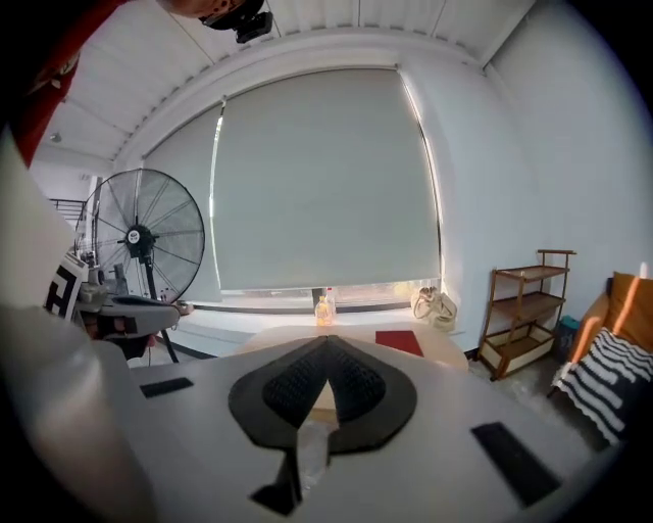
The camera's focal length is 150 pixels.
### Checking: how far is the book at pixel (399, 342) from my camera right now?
about 54.7 centimetres

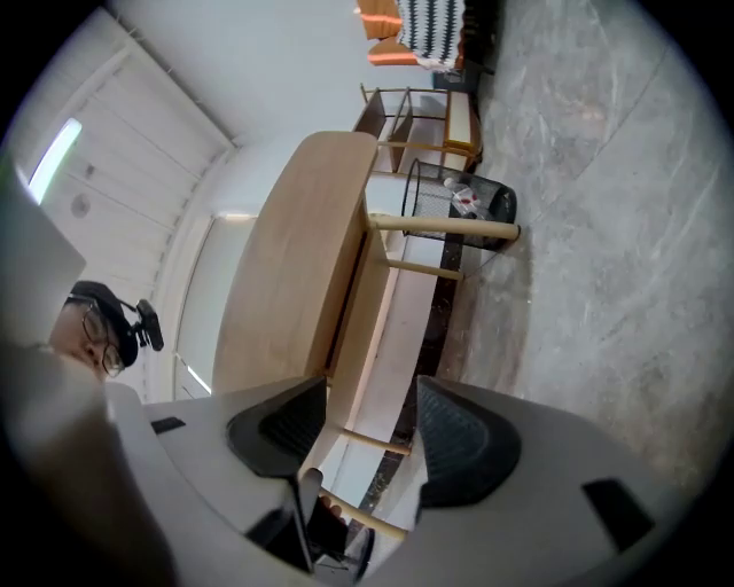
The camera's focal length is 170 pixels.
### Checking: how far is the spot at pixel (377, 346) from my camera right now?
about 78.3 centimetres

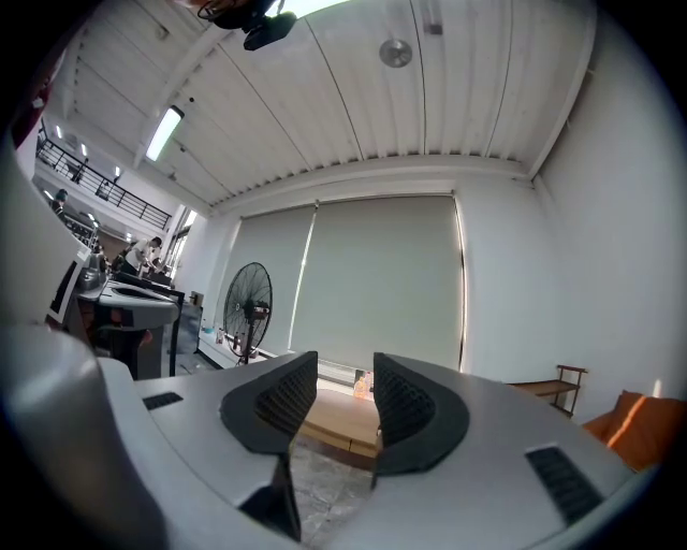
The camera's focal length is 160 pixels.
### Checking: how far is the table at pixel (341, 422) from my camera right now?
about 78.1 centimetres

